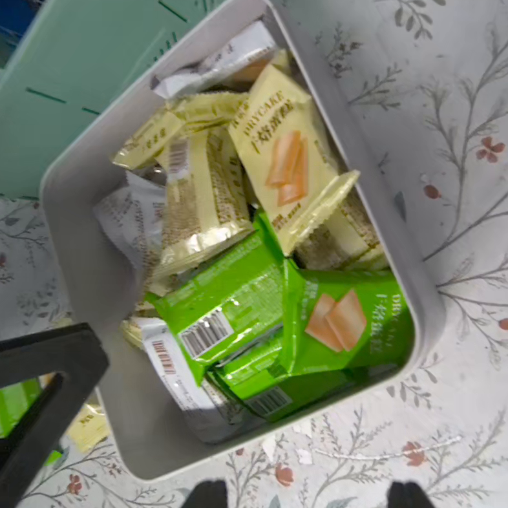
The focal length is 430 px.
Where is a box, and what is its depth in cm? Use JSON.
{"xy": [159, 446], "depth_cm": 25.3}
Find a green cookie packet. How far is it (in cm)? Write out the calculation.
Pixel: (349, 327)
Endpoints: (346, 367), (350, 271)
Size in the image = √((350 − 346)² + (367 − 271)²) = 96 px
Real size ≈ 4.3 cm
Distance = focal length × real size / size in the image = 430 × 4.3 / 96 = 19.3 cm
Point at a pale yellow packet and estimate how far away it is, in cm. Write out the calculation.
Pixel: (301, 185)
Endpoints: (249, 178), (324, 131)
Size in the image = √((324 − 249)² + (178 − 131)²) = 89 px
Real size ≈ 4.4 cm
Distance = focal length × real size / size in the image = 430 × 4.4 / 89 = 21.3 cm
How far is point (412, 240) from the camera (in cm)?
22.6
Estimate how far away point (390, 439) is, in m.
0.24
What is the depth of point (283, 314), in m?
0.20
